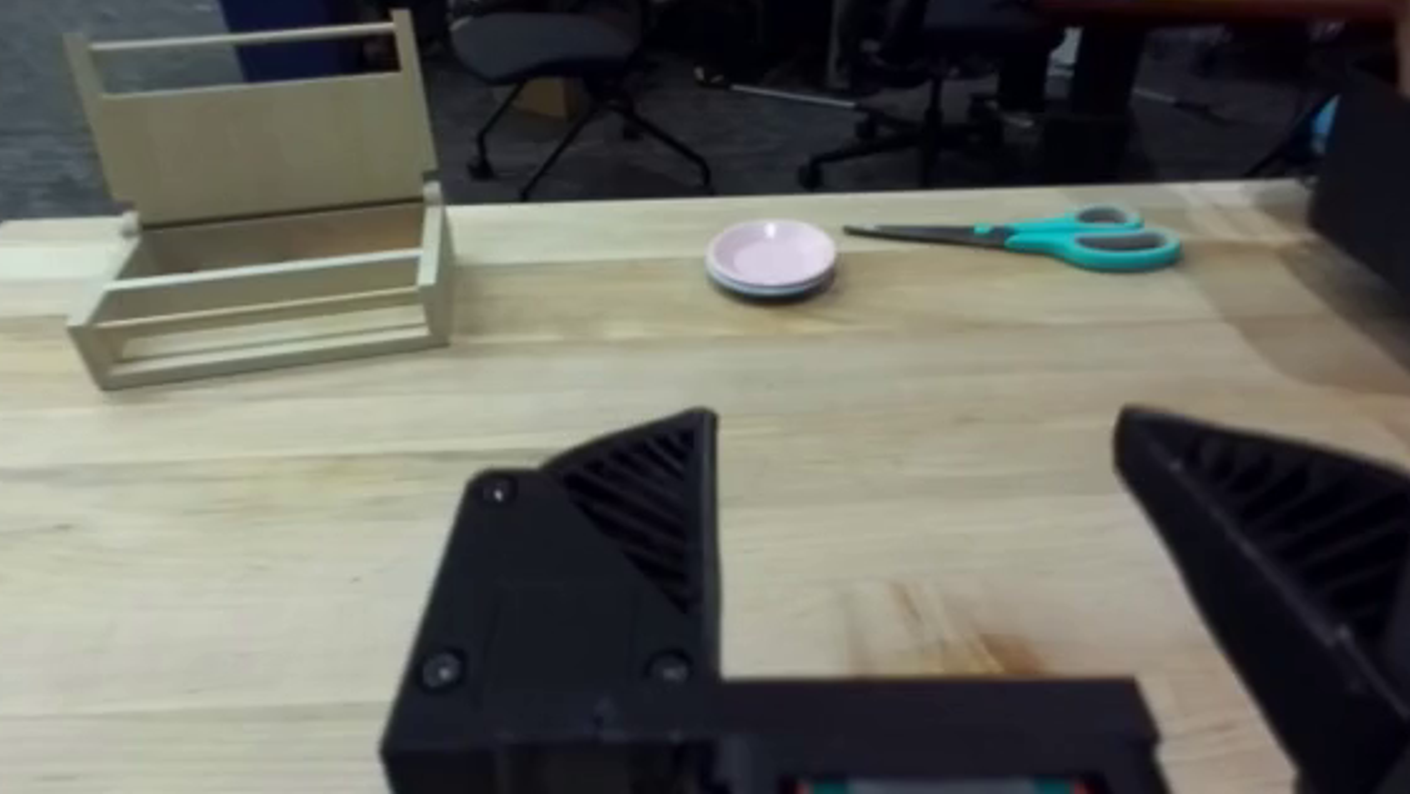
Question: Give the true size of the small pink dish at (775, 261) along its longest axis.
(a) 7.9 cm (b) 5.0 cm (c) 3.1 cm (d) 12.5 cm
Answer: a

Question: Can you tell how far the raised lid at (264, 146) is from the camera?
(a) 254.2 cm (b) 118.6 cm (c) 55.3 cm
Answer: c

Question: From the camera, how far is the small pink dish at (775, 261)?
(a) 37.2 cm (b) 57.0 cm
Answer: b

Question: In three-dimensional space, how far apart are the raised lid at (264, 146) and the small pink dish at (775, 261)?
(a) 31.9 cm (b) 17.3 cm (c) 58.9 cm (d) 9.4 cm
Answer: a

